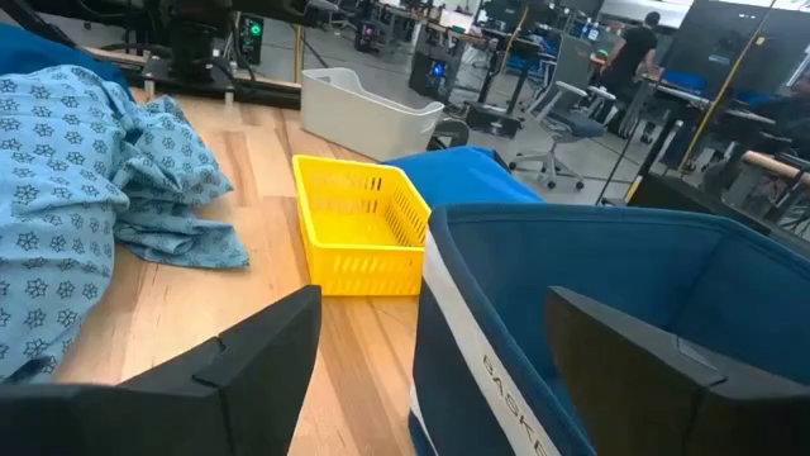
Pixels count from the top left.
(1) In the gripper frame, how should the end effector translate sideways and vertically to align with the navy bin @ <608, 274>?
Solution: 13.0 cm to the right, 7.0 cm down
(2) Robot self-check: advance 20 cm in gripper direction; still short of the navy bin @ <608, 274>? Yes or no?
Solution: no
